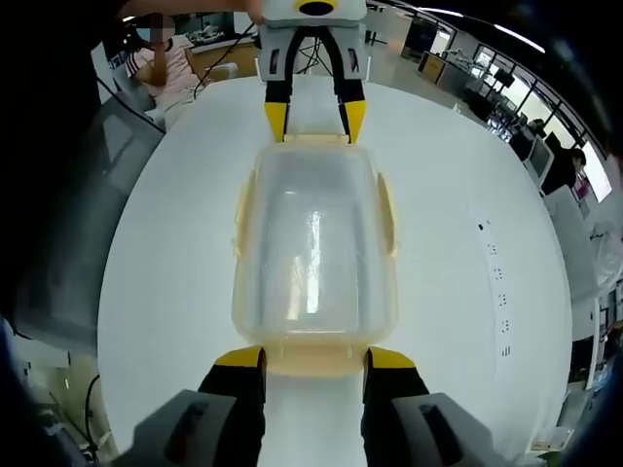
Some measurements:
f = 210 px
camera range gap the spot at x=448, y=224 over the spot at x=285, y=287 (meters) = 0.070
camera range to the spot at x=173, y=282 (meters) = 0.186
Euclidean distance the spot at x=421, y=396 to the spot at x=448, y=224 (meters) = 0.266
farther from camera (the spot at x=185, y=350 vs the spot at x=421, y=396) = spot at x=185, y=350
